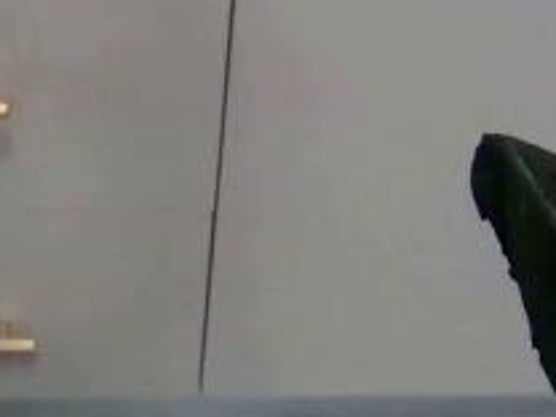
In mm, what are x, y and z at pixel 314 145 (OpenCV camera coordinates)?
(20, -40, 576)

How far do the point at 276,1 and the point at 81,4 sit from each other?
10.8cm

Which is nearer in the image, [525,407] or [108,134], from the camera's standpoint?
[108,134]

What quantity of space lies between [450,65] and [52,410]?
0.473m

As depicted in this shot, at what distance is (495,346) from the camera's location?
0.778 meters

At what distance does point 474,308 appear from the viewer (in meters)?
0.735

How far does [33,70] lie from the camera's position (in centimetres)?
49.5

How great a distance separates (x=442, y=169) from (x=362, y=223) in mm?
65

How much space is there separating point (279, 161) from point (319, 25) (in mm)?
104

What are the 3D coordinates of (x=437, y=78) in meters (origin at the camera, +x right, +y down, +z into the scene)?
(0.091, -0.078, 0.555)

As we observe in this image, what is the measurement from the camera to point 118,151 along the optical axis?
550 millimetres

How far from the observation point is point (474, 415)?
2.839 feet

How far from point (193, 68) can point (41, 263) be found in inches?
7.78

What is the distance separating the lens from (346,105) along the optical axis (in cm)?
55.7

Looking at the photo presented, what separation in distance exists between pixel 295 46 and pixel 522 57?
13.7 centimetres

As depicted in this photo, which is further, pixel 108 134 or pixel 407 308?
pixel 407 308

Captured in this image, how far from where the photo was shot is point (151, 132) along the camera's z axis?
1.785ft

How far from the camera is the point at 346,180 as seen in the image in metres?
0.604

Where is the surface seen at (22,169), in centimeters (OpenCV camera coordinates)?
(-16.4, -2.5, 54.8)

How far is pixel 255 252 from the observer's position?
0.642 m
